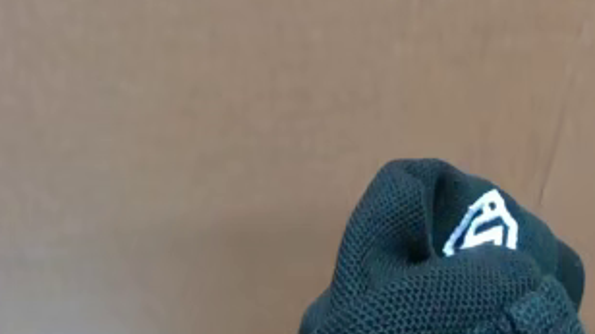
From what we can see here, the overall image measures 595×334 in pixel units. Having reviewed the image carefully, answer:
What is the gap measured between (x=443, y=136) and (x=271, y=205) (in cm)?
14.9

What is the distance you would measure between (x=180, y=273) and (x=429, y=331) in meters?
0.498

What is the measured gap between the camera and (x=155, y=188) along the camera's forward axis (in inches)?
19.39

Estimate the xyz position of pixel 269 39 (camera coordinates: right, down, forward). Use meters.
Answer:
(-0.017, -0.083, 0.414)

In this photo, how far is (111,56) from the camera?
0.414m

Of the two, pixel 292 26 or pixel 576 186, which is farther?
pixel 576 186

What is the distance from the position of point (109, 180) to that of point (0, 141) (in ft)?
0.251

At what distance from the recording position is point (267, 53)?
42.1 centimetres

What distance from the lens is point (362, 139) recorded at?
47.9cm

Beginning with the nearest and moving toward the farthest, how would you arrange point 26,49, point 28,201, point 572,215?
point 26,49, point 28,201, point 572,215

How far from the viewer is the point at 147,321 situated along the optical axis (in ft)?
1.983

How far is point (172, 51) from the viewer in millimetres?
415

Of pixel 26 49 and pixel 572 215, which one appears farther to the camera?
pixel 572 215

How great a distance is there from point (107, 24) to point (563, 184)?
39.9cm

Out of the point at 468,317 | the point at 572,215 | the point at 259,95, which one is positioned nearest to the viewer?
the point at 468,317

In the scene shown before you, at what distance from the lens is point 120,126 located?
1.479ft

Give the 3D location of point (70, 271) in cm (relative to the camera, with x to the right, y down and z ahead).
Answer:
(-19.2, 8.9, 54.9)

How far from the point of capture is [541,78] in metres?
0.467

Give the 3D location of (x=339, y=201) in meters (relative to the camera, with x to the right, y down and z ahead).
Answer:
(0.035, 0.029, 0.520)

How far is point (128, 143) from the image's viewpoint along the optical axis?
46.2cm

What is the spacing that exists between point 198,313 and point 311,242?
14.1cm

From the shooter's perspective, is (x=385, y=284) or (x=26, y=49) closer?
(x=385, y=284)

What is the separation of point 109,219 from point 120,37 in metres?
0.167
